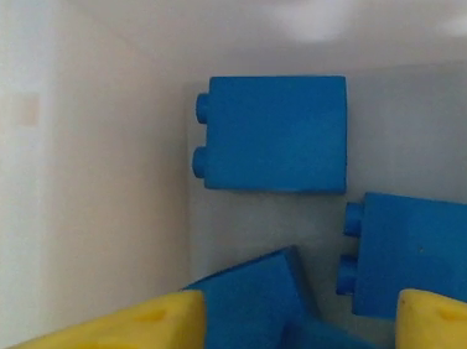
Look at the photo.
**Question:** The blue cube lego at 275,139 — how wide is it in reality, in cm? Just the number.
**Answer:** 4

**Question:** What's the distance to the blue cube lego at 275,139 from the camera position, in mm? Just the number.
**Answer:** 133

